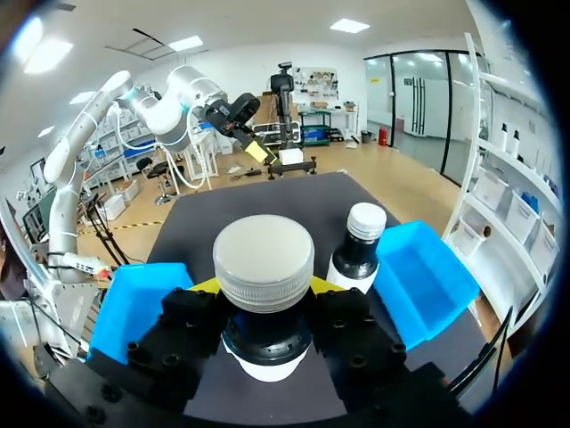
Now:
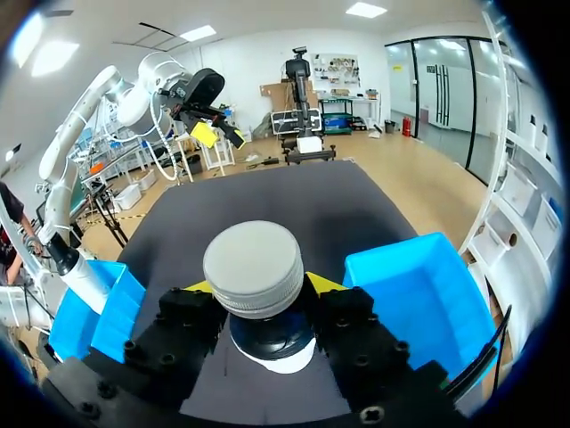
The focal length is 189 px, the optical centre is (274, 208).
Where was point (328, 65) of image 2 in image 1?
[308, 78]
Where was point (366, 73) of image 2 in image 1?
[344, 86]
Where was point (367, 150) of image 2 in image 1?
[344, 160]
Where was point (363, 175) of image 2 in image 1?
[356, 184]
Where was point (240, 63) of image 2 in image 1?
[224, 75]
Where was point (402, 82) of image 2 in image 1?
[379, 94]
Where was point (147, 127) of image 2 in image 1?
[176, 137]
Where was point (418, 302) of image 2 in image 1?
[411, 268]
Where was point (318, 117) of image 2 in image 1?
[297, 129]
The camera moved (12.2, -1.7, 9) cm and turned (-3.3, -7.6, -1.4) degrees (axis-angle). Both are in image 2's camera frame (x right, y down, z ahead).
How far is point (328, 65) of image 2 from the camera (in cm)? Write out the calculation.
Match in image 1: (308, 78)
Lens distortion: too large to triangulate
Depth ≈ 312.5 cm
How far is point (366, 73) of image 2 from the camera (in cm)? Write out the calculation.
Match in image 1: (344, 86)
Lens distortion: too large to triangulate
Depth ≈ 314.9 cm
